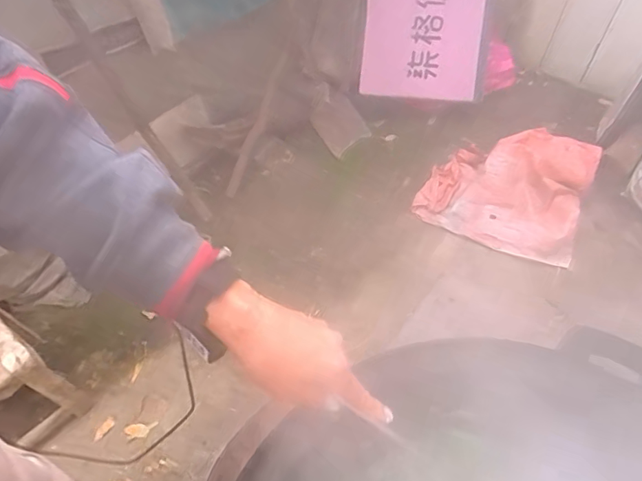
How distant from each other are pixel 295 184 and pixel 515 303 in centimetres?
93.0

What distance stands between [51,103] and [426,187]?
1.529 meters

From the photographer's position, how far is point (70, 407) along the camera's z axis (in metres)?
1.259

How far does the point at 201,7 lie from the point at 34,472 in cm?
140.8

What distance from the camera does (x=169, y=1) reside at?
1.548m

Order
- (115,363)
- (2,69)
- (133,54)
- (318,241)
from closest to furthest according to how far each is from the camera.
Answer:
1. (2,69)
2. (115,363)
3. (133,54)
4. (318,241)

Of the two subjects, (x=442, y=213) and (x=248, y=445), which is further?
(x=442, y=213)

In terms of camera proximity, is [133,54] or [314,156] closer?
[133,54]

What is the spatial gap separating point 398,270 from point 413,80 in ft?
2.907

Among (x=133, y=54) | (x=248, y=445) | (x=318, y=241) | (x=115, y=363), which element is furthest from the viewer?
(x=318, y=241)

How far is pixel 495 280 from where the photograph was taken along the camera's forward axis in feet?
4.933

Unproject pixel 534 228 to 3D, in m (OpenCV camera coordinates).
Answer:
(0.706, -0.039, 1.547)

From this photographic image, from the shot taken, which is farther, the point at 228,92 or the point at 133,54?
the point at 228,92

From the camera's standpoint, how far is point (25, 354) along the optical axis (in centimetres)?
108.3

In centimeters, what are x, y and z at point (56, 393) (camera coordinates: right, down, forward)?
(-63.4, 36.6, 117.6)

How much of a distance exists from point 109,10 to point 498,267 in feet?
4.739

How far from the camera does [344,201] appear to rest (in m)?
1.850

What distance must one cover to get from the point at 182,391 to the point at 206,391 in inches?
2.74

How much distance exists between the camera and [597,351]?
0.556 m

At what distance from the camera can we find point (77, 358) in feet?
4.553

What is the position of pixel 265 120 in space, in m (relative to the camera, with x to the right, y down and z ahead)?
(-0.219, -0.480, 1.909)

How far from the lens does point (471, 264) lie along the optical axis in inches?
61.75

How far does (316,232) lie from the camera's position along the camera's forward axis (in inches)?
72.08
